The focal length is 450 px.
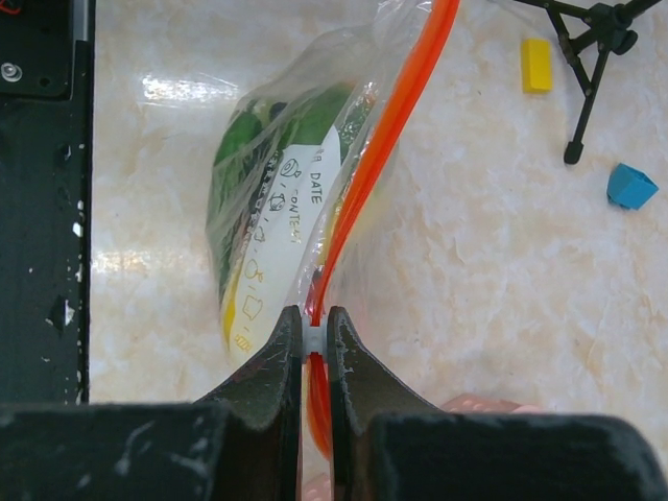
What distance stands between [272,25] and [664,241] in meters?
0.459

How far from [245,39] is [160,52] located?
7.1 centimetres

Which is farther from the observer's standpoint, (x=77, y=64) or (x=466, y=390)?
(x=466, y=390)

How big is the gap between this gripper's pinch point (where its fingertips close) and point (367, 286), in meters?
0.246

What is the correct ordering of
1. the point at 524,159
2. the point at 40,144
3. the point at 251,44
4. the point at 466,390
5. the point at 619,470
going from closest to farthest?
1. the point at 619,470
2. the point at 40,144
3. the point at 251,44
4. the point at 466,390
5. the point at 524,159

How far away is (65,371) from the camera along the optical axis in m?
0.325

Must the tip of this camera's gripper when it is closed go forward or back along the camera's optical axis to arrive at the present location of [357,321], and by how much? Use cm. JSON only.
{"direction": "forward", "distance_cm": 23.9}

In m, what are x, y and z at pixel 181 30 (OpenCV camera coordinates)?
(-0.125, -0.179, 0.366)

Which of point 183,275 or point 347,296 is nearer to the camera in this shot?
point 183,275

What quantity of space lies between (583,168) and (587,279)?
114 millimetres

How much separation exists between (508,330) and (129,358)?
0.332 meters

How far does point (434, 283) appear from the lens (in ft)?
1.343

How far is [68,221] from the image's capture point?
333mm

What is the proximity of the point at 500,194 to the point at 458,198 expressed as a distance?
4.6cm

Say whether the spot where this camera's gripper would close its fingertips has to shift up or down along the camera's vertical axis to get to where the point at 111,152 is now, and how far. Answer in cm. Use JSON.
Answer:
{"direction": "up", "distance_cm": 9.7}

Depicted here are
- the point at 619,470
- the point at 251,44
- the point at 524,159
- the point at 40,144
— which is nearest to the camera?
the point at 619,470

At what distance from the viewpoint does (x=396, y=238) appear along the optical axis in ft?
1.320

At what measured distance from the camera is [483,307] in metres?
0.421

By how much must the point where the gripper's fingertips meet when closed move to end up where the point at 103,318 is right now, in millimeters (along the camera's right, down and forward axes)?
(-168, 30, 187)

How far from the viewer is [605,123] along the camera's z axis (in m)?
0.475

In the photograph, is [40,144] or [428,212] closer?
[40,144]

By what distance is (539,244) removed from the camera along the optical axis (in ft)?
1.450

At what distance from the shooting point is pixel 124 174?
0.347 meters

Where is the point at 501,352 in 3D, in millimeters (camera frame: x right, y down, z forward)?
(157, 95, 423)

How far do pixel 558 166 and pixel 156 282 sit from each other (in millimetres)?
395

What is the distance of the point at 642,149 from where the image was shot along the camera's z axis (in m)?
0.485

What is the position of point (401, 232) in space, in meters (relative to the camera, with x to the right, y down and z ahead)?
(0.060, -0.016, 0.404)
